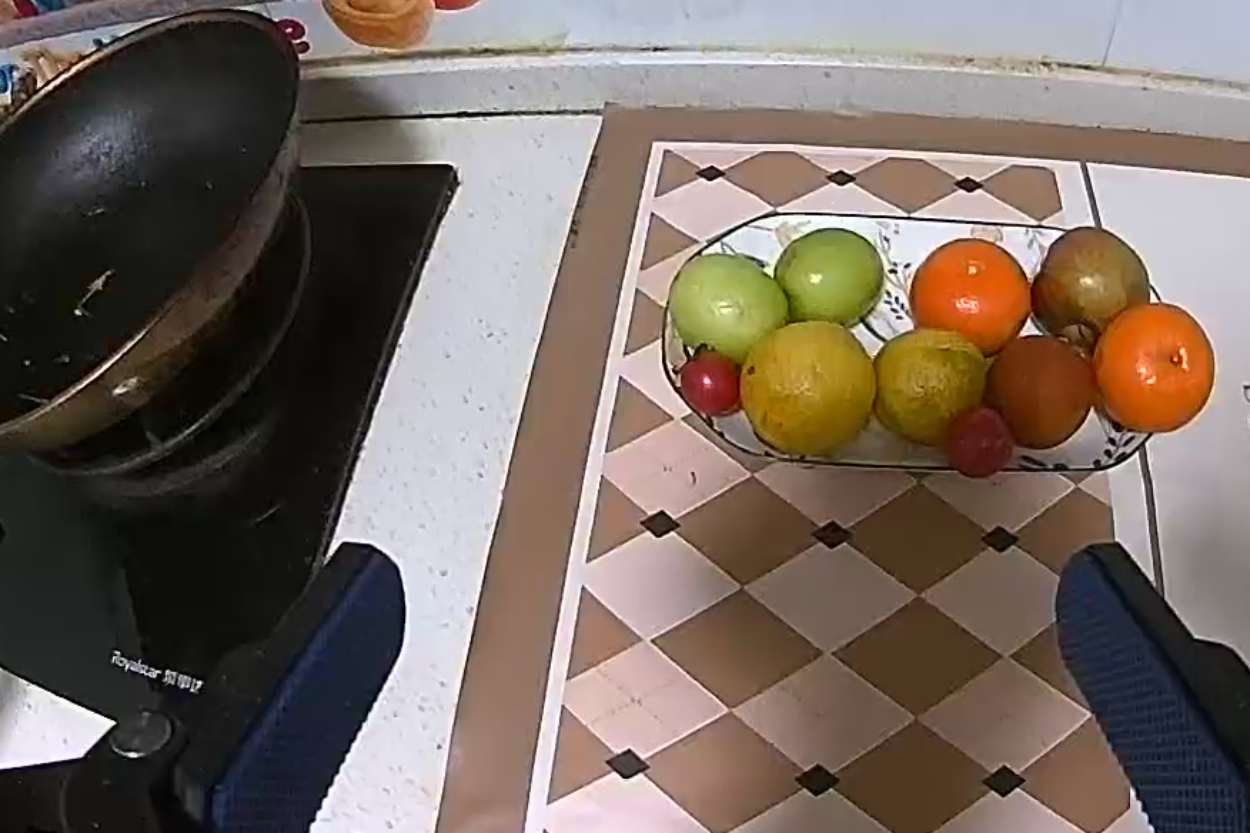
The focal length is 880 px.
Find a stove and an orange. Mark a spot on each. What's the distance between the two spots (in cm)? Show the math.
Stove: pixel (104, 566), depth ≈ 39.6 cm
Orange: pixel (969, 290), depth ≈ 42.5 cm
Offset across the image ≈ 50.6 cm
Depth offset = 42.5 - 39.6 = 2.9 cm
Straight-line distance = √(offset across the image² + depth offset²) = √(50.6² + 2.9²) = 50.7 cm
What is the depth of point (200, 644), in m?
0.372
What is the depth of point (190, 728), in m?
0.070
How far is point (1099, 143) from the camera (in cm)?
56.3
